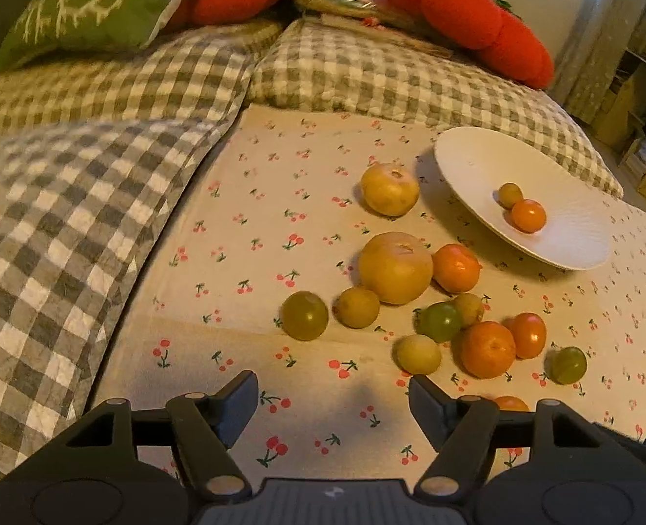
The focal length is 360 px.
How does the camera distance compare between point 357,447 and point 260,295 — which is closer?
point 357,447

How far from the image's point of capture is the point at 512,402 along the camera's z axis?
0.18m

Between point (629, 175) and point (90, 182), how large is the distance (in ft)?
7.72

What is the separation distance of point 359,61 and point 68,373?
1.442 feet

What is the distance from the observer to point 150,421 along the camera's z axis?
0.08m

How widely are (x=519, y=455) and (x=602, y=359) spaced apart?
0.14 m

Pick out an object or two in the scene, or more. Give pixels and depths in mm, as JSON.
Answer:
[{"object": "orange fruit", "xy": [529, 215], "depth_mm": 311}, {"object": "olive fruit", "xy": [304, 315], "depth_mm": 214}, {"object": "white plate", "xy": [563, 235], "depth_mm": 320}]

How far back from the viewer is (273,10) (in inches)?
23.99

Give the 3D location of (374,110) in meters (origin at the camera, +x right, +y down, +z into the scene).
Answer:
(0.063, -0.192, 0.425)

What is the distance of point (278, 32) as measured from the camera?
0.58 meters

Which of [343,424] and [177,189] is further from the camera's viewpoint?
[177,189]

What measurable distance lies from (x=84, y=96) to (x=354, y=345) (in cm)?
40.5

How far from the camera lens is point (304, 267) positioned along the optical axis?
0.877 feet

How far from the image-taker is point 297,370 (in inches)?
8.38

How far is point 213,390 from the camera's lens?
19.6 centimetres

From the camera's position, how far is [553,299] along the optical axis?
0.28m

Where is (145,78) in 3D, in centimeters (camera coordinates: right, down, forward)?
(-19.7, -20.8, 33.0)
